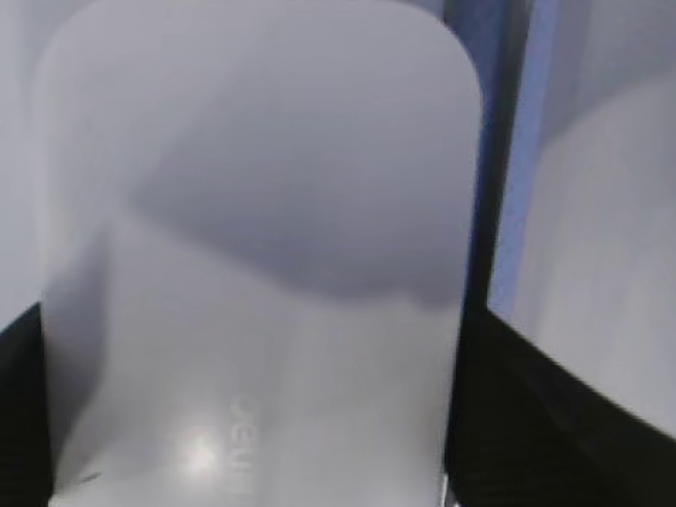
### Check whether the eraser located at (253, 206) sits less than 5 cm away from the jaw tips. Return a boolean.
true

